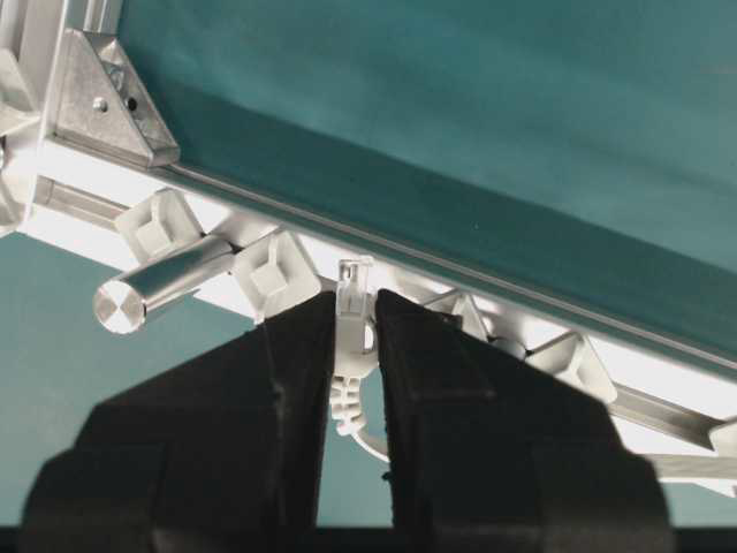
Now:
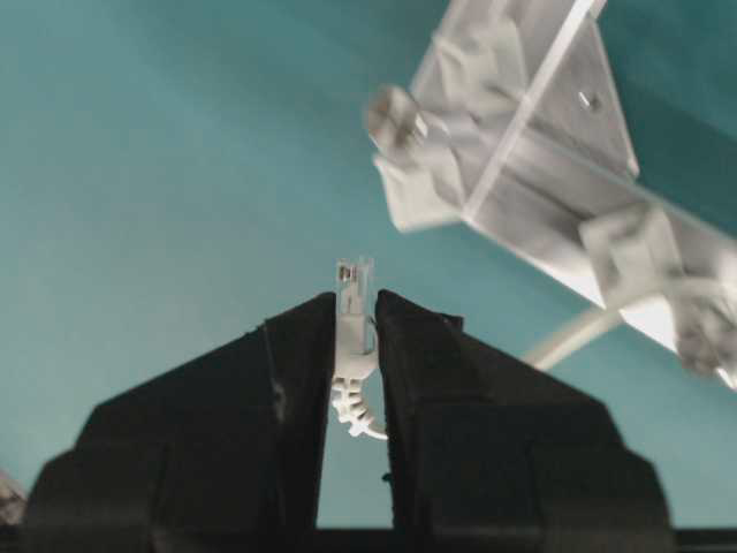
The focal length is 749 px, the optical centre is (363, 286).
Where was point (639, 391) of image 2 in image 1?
hidden
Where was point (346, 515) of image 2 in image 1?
hidden
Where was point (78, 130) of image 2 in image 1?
out of view
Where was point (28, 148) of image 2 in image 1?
out of view
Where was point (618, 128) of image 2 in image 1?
[127, 124]
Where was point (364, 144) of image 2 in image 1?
out of view
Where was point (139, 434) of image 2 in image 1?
on the gripper
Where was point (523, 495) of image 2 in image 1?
on the gripper
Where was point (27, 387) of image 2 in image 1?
out of view
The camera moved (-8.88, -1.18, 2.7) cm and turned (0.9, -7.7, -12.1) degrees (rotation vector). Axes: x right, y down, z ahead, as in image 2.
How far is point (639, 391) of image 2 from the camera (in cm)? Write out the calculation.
Same point in image 1: hidden, so can't triangulate
Estimated depth ≈ 21.6 cm
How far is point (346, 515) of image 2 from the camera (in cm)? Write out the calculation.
Same point in image 1: hidden, so can't triangulate
Estimated depth ≈ 25.7 cm
